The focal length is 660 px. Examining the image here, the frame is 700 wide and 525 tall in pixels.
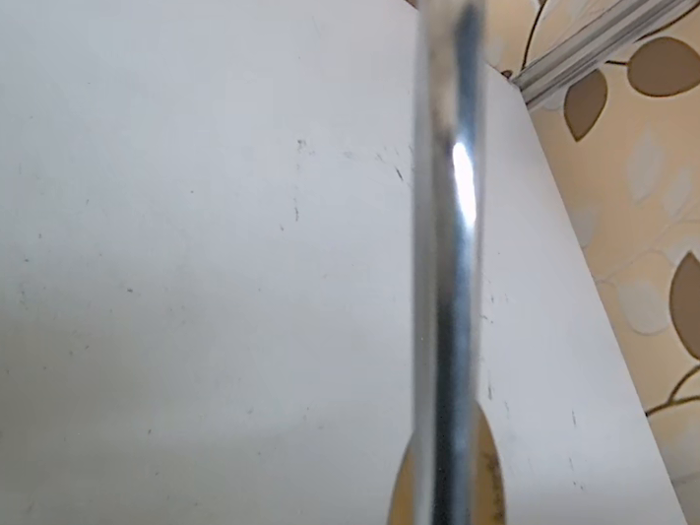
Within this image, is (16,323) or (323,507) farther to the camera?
(323,507)

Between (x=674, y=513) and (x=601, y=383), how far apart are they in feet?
0.421

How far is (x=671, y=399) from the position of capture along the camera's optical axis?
0.666 metres

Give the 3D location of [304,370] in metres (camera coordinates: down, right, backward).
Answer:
(0.047, -0.018, -0.319)

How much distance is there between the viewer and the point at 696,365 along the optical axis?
0.652 meters

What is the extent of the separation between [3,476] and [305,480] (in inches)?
4.60

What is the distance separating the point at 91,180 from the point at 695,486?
0.631 m

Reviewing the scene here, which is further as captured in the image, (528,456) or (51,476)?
(528,456)

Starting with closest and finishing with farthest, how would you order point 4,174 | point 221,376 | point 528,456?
point 4,174 → point 221,376 → point 528,456

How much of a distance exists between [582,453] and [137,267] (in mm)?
360

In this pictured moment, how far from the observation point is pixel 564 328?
1.849ft

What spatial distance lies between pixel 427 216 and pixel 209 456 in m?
0.223

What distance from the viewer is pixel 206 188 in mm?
323

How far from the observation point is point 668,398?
66.7 centimetres

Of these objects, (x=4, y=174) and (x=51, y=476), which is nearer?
(x=51, y=476)

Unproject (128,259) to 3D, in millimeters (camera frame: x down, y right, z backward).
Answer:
(-2, -84, -276)

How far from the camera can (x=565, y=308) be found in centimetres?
58.1

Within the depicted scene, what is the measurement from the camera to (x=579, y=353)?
56.0 centimetres

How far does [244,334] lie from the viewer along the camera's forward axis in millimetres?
301

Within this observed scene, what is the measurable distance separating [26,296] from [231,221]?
0.342 feet

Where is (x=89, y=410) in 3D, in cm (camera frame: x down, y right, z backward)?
(4.6, -8.5, -23.9)

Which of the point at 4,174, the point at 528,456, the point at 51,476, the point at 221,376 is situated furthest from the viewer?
the point at 528,456

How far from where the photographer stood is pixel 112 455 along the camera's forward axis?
0.781 ft
